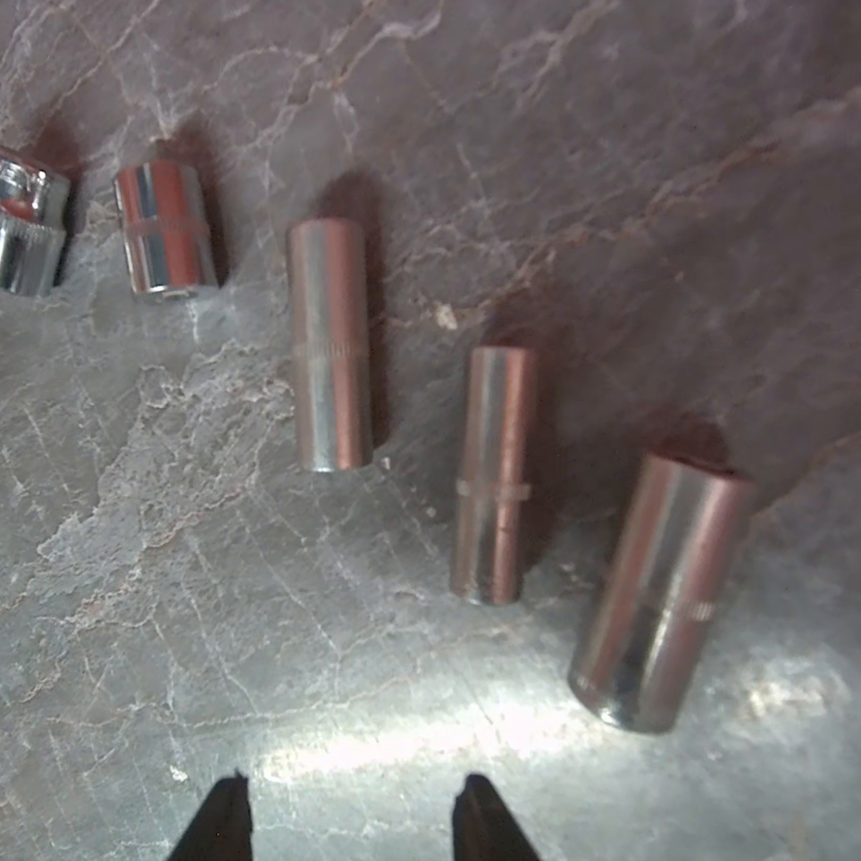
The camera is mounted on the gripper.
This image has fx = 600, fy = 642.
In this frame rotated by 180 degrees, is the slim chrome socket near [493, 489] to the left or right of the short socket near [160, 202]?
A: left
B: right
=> A: left
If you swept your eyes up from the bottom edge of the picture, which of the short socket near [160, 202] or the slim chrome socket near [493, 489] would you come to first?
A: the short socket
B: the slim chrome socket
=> B: the slim chrome socket
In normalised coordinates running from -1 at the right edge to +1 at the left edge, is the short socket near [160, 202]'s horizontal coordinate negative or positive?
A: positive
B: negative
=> A: positive
